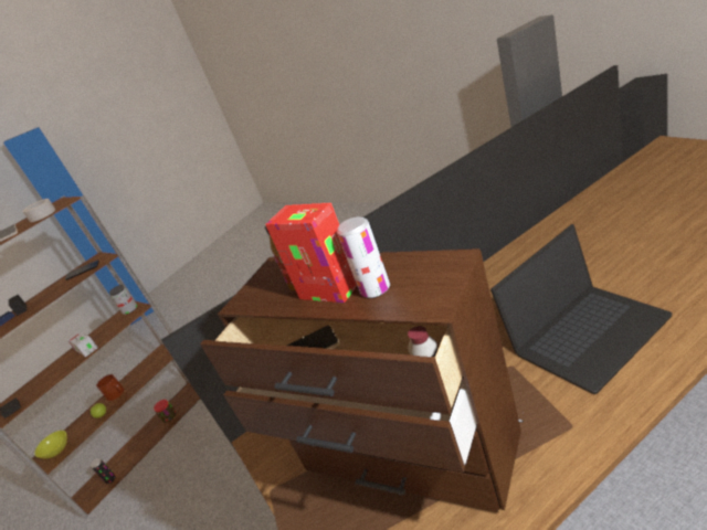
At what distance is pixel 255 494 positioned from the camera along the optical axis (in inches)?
83.13

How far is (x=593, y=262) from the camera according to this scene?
152.5 cm

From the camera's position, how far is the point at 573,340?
1279 mm

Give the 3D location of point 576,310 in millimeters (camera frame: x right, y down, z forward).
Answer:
(593, 122, 1363)

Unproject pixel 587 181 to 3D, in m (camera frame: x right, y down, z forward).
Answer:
(0.985, -0.352, 2.155)

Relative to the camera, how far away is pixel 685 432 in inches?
69.14

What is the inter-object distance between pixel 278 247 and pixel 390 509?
611 mm

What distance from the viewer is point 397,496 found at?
3.583 feet

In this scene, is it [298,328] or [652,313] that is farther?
[652,313]

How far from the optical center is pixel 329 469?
45.86 inches

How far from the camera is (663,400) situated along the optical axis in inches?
42.60

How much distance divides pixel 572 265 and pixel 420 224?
20.94 inches

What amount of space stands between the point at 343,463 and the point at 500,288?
0.553 metres

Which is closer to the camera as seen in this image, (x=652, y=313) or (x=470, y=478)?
(x=470, y=478)

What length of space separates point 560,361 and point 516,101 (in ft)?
3.905

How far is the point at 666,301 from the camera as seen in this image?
1.306 meters

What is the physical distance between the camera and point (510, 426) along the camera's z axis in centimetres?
104.9

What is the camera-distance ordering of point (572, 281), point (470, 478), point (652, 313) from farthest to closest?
point (572, 281)
point (652, 313)
point (470, 478)

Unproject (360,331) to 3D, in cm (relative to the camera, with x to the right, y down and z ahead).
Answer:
(1.4, 13.0, 99.7)

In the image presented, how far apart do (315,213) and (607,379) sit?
2.595 ft

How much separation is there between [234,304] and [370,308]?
304 millimetres

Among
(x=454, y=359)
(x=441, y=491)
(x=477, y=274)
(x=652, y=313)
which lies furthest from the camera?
(x=652, y=313)

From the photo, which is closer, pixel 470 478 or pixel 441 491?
pixel 470 478
